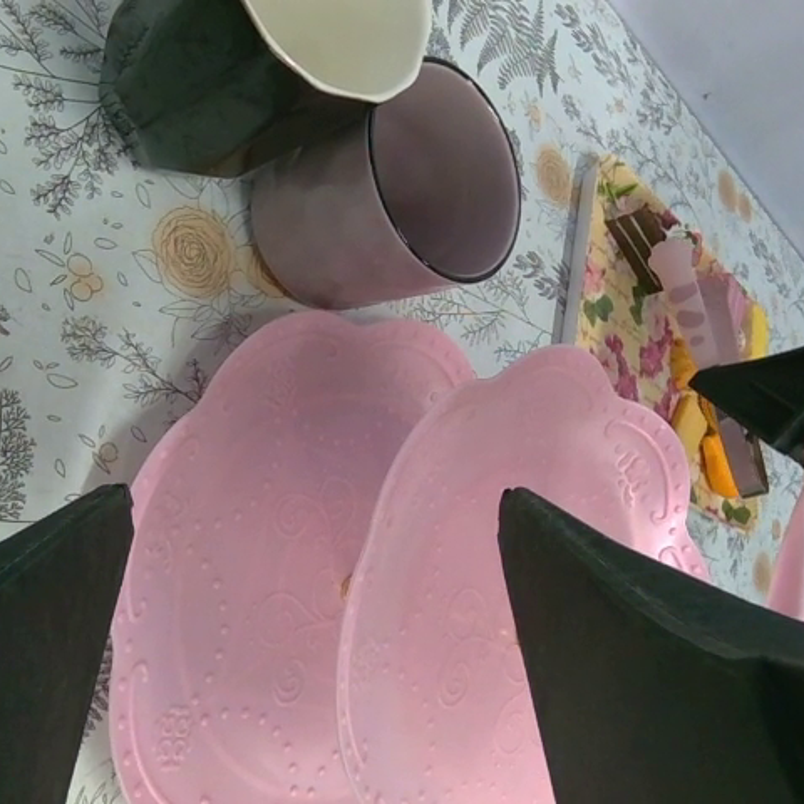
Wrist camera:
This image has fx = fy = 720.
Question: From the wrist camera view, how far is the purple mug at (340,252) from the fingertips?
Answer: approximately 16.4 cm

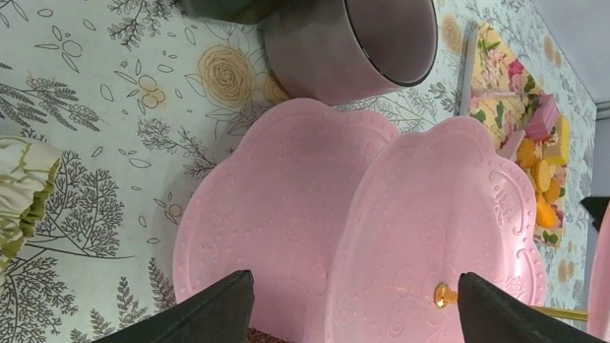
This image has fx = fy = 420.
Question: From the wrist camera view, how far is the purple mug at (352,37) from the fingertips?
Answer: approximately 14.7 cm

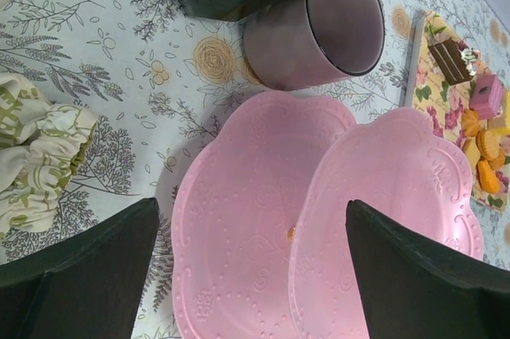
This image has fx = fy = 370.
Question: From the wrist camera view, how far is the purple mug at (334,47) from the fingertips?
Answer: approximately 23.1 cm

